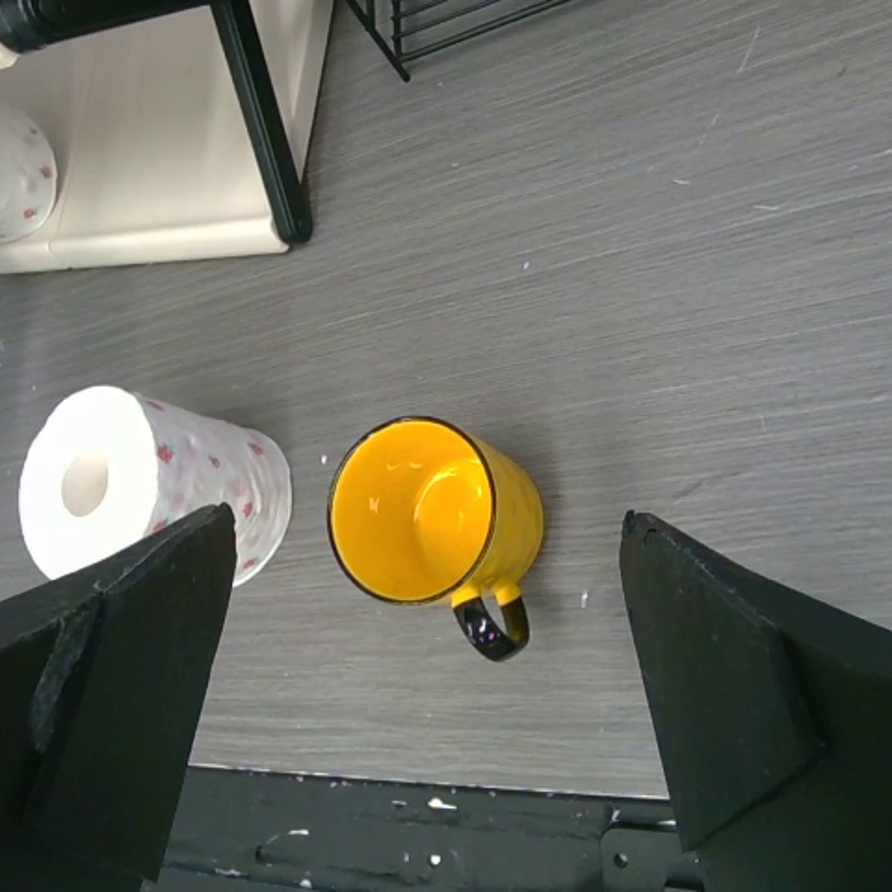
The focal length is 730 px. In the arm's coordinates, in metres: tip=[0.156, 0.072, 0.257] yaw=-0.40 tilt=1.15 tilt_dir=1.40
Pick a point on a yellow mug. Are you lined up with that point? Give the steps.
Yellow mug: pixel (433, 511)
Spot straight below the gripper: (650, 578)
Offset right in the image ≈ -0.115 m
Offset up in the image ≈ 0.037 m
Image right, in the arm's axes = (cos(yaw), sin(yaw)) = (cos(-0.40), sin(-0.40)) = (0.921, -0.389)
Image up, in the arm's axes = (-sin(yaw), cos(yaw)) = (0.389, 0.921)
Move = offset right * image right + offset up * image up = -0.115 * (0.921, -0.389) + 0.037 * (0.389, 0.921) = (-0.092, 0.079) m
Goal = tip + move = (0.156, 0.072) + (-0.092, 0.079) = (0.064, 0.151) m
Length of the move = sqrt((-0.092)^2 + 0.079^2) = 0.121 m
Lined up (within 0.02 m)? 0.121 >= 0.02, so no
